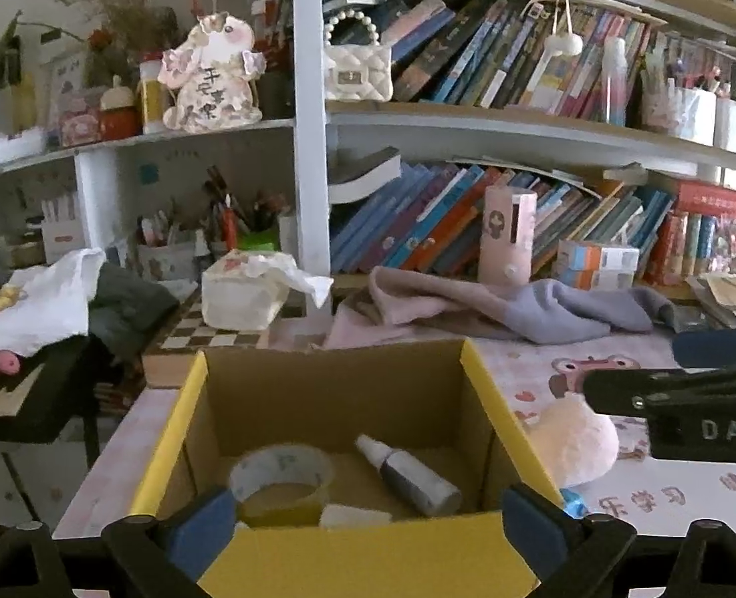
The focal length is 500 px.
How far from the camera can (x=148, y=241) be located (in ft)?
2.872

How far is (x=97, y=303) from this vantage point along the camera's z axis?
663 mm

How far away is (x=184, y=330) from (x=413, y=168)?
0.442 meters

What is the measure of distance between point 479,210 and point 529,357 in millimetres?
274

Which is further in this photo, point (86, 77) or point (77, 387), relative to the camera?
point (86, 77)

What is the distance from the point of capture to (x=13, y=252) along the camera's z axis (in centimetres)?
90.1

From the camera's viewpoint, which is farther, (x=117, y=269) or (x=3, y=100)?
(x=3, y=100)

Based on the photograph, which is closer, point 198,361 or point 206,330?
point 198,361

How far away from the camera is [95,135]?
73.2 centimetres

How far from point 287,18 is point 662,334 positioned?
78.7 cm

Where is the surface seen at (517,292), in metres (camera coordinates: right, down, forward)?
(0.212, -0.013, 0.692)

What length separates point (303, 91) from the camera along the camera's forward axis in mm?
663

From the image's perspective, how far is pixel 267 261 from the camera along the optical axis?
23.19 inches

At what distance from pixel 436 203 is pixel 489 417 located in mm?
522

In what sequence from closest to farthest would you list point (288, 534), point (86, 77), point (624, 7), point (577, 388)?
point (288, 534), point (577, 388), point (624, 7), point (86, 77)

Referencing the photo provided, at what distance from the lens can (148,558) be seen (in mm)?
75

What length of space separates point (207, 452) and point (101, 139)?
0.617 meters

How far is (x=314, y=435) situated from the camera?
44.9cm

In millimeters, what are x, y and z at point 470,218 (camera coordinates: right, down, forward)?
(166, -134, 802)

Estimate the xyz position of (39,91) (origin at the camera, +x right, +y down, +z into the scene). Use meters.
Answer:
(-0.734, -0.501, 0.882)

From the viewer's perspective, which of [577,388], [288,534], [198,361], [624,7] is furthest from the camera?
[624,7]

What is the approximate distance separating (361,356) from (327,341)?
21.8 cm

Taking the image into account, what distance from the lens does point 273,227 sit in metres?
0.879
